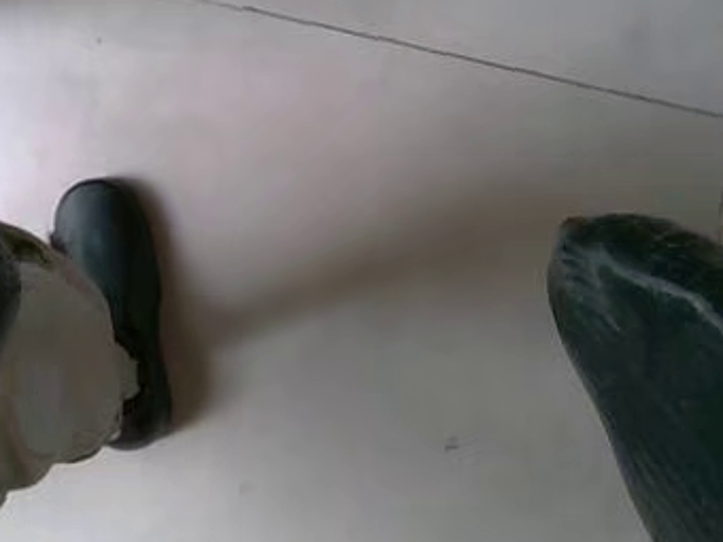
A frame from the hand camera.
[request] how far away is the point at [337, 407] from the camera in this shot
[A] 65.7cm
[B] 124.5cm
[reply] A
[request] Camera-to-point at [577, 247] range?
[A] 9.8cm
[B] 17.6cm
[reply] A
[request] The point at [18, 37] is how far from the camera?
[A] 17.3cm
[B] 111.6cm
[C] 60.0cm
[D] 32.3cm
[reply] C
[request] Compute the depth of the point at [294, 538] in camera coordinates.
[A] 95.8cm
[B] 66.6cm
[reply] B
